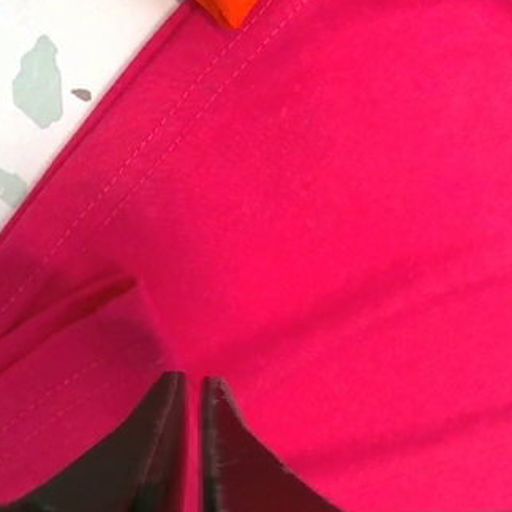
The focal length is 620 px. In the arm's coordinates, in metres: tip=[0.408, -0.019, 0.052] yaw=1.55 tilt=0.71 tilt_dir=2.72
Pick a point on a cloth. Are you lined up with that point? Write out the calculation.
Cloth: pixel (400, 206)
Where the gripper would land if it went straight down: (157, 345)
Error right in the picture ≈ 0.083 m
Error up in the picture ≈ 0.040 m
Picture right, in the arm's axes = (cos(yaw), sin(yaw)) = (cos(1.55), sin(1.55)) = (0.021, 1.000)
Picture up, in the arm's axes = (-sin(yaw), cos(yaw)) = (-1.000, 0.021)
Move = error right × picture right + error up × picture up = 0.083 × (0.021, 1.000) + 0.040 × (-1.000, 0.021) = (-0.038, 0.084) m
New position = tip + move = (0.408, -0.019) + (-0.038, 0.084) = (0.370, 0.065) m
Distance to move = √((-0.038)² + 0.084²) = 0.092 m
Lined up (within 0.02 m)? 0.092 ≥ 0.02, so no
